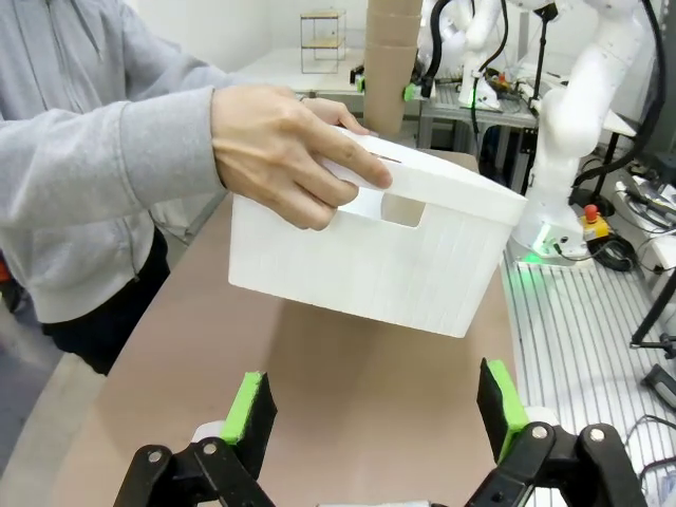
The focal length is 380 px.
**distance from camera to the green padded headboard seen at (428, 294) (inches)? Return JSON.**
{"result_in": null}

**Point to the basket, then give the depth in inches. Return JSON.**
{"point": [424, 264], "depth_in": 13.1}

